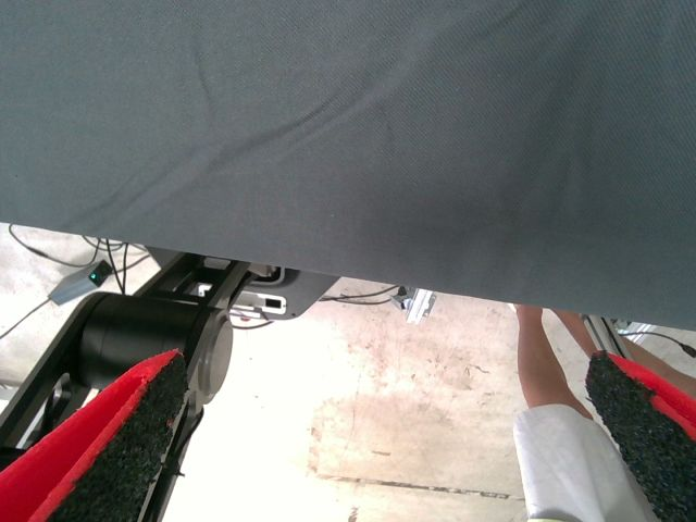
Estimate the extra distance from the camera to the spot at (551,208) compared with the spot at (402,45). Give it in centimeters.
3.6 cm
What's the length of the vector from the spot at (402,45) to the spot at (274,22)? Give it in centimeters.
4.9 cm
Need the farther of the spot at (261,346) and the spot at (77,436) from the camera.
The spot at (261,346)
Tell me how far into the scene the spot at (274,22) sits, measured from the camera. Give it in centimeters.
15.7 cm
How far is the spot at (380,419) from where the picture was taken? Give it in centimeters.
177.3 cm
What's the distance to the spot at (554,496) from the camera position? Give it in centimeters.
70.6 cm
